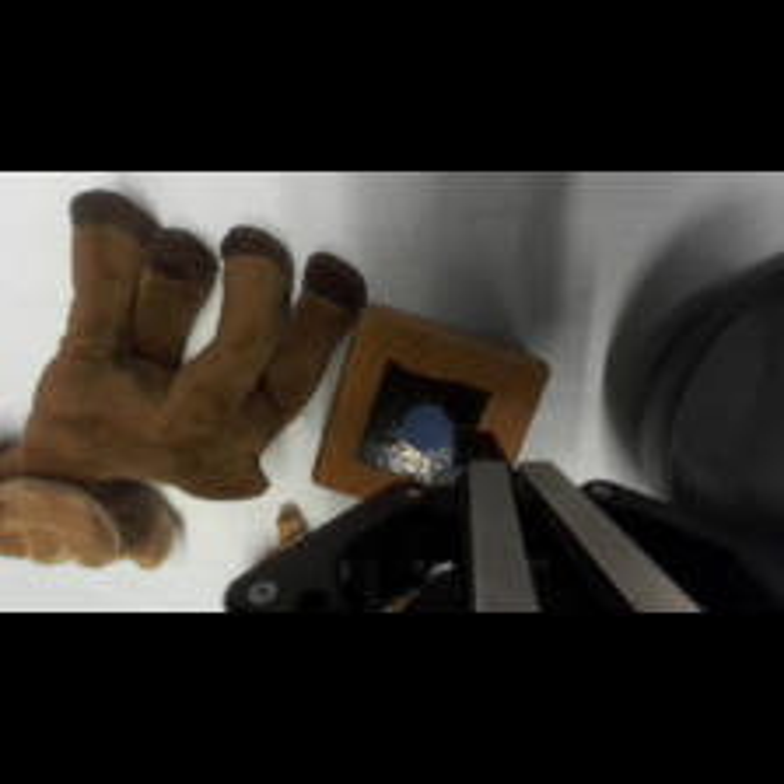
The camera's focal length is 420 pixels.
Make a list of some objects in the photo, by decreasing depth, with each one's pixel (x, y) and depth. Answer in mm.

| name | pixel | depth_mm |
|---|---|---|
| small striped wooden object | [292, 530] | 245 |
| black round container | [715, 400] | 229 |
| wooden square block | [512, 379] | 193 |
| brown plush toy animal | [117, 411] | 180 |

